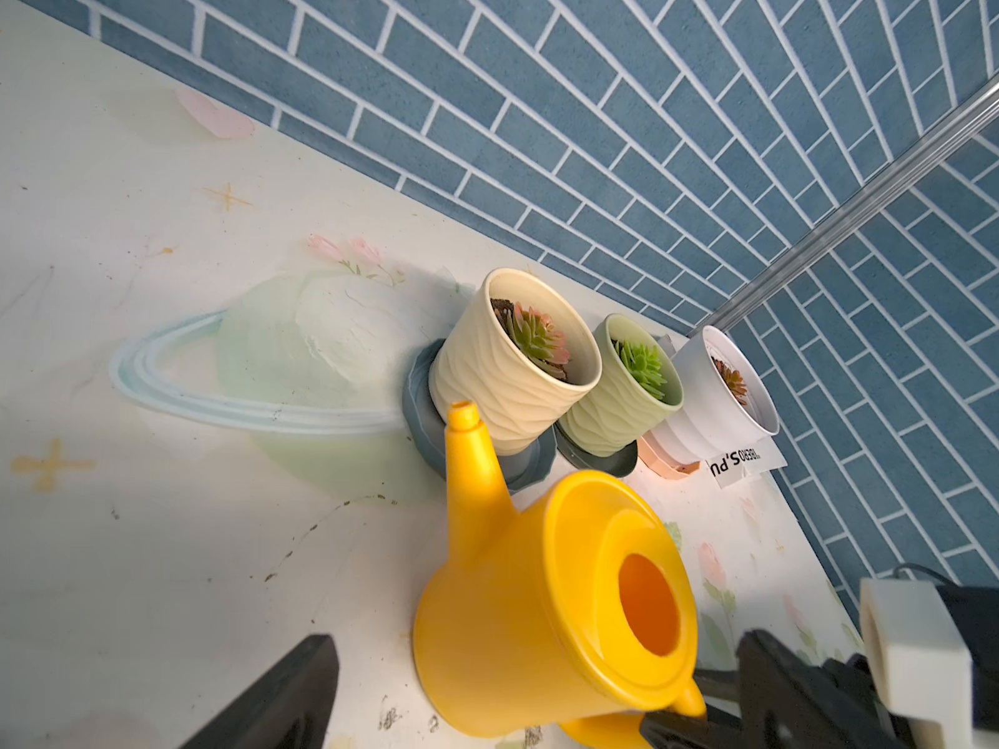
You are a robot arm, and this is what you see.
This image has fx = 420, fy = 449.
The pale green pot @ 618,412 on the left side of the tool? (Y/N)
N

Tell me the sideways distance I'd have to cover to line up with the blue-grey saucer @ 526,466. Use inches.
left: 0.3

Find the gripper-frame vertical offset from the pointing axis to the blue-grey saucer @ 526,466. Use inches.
down: 4.3

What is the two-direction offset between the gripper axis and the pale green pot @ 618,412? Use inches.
right: 2.9 / down: 3.4

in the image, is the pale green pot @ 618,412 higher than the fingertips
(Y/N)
Y

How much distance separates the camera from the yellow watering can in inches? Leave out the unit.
5.3

